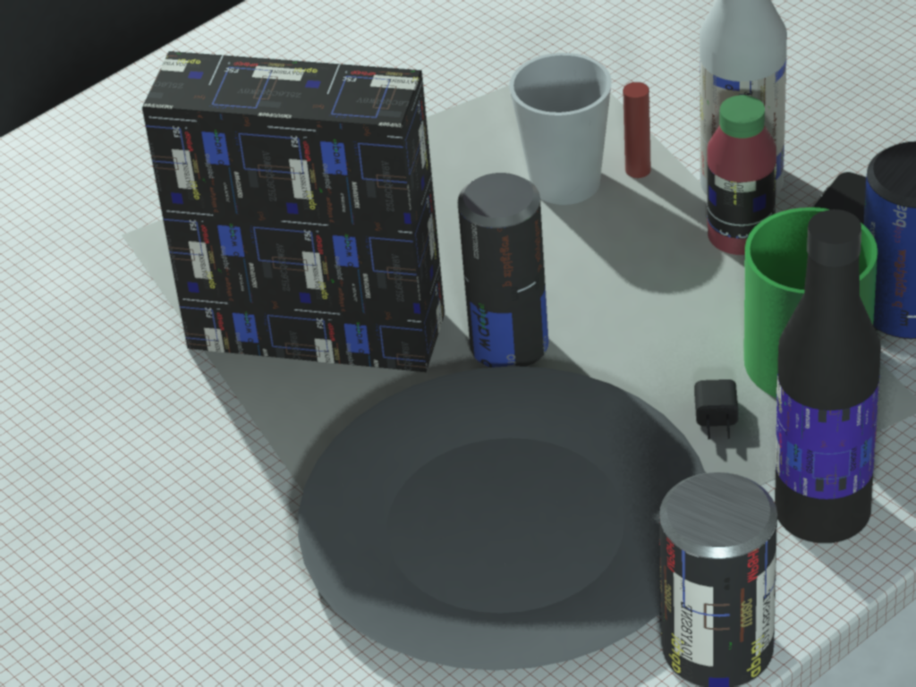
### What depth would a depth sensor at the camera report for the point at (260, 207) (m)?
About 1.66 m from the camera.

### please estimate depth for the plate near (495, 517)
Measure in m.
1.63 m or so.

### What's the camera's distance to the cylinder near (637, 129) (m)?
1.84 m from the camera.

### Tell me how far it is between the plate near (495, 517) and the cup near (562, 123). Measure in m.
My estimate is 0.31 m.

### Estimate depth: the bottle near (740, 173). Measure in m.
Roughly 1.75 m.

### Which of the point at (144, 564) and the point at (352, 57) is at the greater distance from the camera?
The point at (352, 57) is deeper.

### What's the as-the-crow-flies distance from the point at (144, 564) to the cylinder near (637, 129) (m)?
About 0.48 m.

